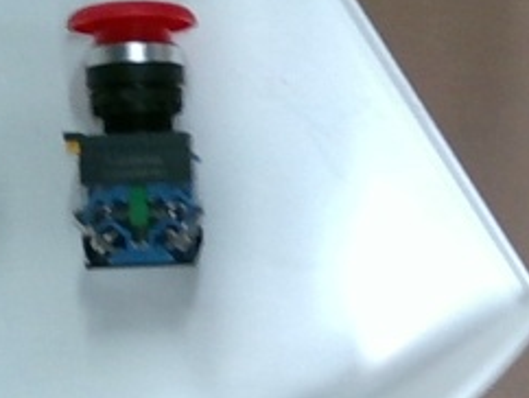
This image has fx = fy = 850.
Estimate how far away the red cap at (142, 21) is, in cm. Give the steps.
Actual span ≈ 3.9 cm
Edges: (68, 24), (195, 20)
Span in the image = √((195 − 68)² + (24 − 20)²) = 127 px
Depth = focal length × actual span / span in the image = 850 × 3.9 / 127 = 26.1 cm
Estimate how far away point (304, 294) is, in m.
0.281
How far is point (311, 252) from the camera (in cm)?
28.1
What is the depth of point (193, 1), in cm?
28.1
